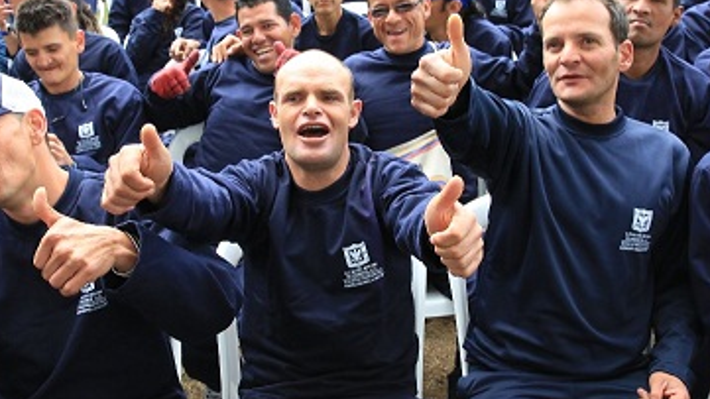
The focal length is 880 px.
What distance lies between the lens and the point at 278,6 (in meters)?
4.19

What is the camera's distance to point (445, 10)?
4.44 m

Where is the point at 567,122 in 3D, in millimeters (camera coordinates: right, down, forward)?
(629, -228, 2603)

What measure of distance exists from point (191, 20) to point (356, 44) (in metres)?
1.54

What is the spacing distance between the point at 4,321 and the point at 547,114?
1656mm

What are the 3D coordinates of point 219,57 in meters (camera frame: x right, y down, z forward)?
(-0.67, -0.70, 4.32)

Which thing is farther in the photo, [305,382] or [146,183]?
[305,382]

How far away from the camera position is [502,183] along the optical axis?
2552 mm

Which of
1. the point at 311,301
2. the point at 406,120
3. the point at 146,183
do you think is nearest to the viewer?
the point at 146,183

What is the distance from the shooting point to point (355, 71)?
4.03 metres

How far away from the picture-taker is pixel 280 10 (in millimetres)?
4190

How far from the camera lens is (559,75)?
2.57 meters

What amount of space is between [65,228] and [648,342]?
1673 mm

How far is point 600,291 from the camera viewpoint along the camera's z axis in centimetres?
251

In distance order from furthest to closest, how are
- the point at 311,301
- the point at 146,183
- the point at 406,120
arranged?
the point at 406,120, the point at 311,301, the point at 146,183

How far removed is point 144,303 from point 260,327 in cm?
48

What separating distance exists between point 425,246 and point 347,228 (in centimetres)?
34

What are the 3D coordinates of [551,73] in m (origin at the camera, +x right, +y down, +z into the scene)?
(0.59, -0.38, 2.62)

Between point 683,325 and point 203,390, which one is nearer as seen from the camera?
point 683,325

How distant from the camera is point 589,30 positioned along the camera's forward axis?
2538 mm

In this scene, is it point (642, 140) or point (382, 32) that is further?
point (382, 32)

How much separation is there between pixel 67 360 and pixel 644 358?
5.32 ft

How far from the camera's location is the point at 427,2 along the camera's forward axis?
432 cm
